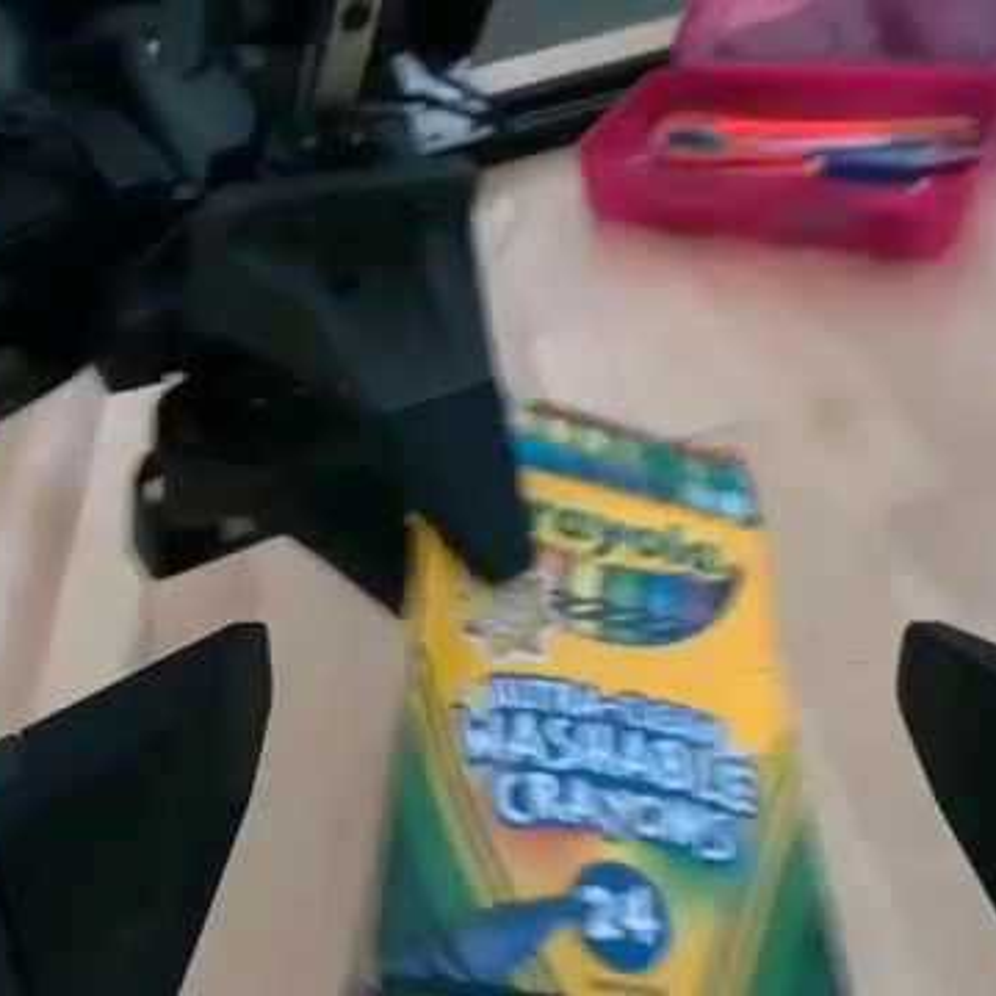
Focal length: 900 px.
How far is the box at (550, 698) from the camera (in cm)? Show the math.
Actual size ≈ 6.4 cm
Endpoints: (408, 698), (784, 698)
Size in the image = 784 - 408 = 376 px
Distance from the camera = focal length * actual size / size in the image = 900 * 6.4 / 376 = 15.3 cm
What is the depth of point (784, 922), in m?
0.130
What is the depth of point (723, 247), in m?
0.485
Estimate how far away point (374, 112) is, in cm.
16.7
